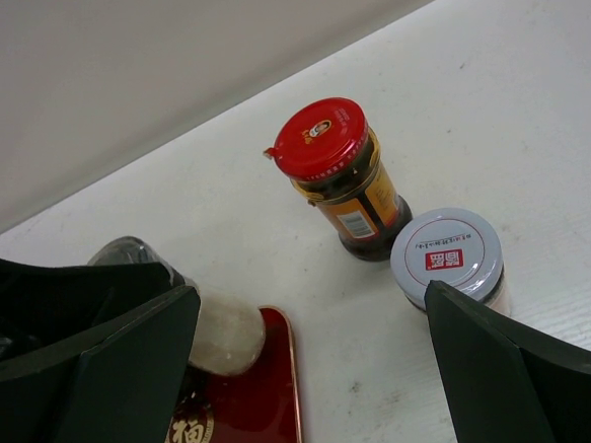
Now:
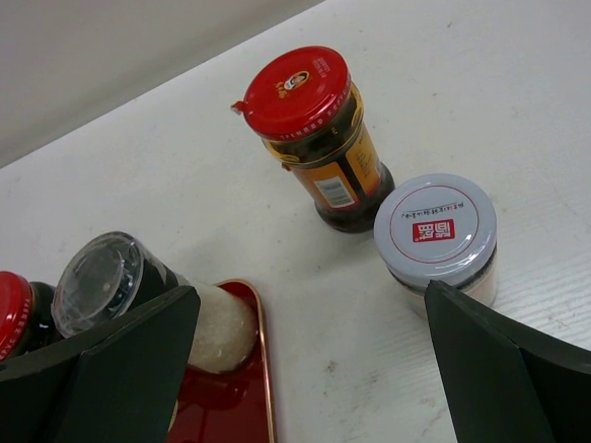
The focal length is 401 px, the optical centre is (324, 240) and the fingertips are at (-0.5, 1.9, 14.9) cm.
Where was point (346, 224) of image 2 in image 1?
[367, 253]
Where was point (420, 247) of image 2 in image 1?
[432, 275]
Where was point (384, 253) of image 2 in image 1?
[400, 280]
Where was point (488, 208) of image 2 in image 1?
[493, 239]
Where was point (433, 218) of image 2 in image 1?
[443, 248]
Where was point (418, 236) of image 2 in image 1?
[430, 265]
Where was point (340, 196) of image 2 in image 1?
[361, 228]
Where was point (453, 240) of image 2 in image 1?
[462, 268]
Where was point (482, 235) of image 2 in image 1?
[487, 263]
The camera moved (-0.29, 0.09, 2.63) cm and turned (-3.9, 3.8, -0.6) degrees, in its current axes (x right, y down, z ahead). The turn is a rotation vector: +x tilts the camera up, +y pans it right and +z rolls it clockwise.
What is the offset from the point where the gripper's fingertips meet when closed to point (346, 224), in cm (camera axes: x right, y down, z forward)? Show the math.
Match in image 1: (367, 253)
Lens distortion: small
Without the rotation = (367, 253) rotated by (3.9, -3.8, 0.6) degrees = (340, 226)
Parallax in x = 340 - 346 = -6 px, too small to triangulate
Estimated depth ≈ 31.0 cm
Right of the camera = (x - centre x) · depth / focal length = (346 - 324) · 31.0 / 401 = 1.7 cm
Down from the camera = (y - centre y) · depth / focal length = (224 - 240) · 31.0 / 401 = -1.2 cm
From the fingertips = (right, down, depth) - fingertips = (1.7, -1.2, 31.0) - (-0.5, 1.9, 14.9) = (2.2, -3.1, 16.1) cm
Is that point where the fingertips would close? no
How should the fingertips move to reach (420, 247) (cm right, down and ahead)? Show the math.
Match in image 1: (432, 275)
Lens distortion: small
Without the rotation = (432, 275) rotated by (3.9, -3.8, 0.6) degrees = (403, 248)
Parallax in x = 403 - 420 = -17 px
Pixels from centre = 403 - 324 = 79 px
Depth = (focal length · move right - pixels from centre · move ahead) / parallax = (401 · (-0.29) - 79 · 2.63) / (-17) = (-116.29 - 207.77) / (-17) = -324.06 / (-17) = 19.1 cm
Right of the camera = (x - centre x) · depth / focal length = (420 - 324) · 19.1 / 401 = 4.6 cm
Down from the camera = (y - centre y) · depth / focal length = (247 - 240) · 19.1 / 401 = 0.3 cm
From the fingertips = (right, down, depth) - fingertips = (4.6, 0.3, 19.1) - (-0.5, 1.9, 14.9) = (5.1, -1.6, 4.2) cm
Is that point where the fingertips would close? no
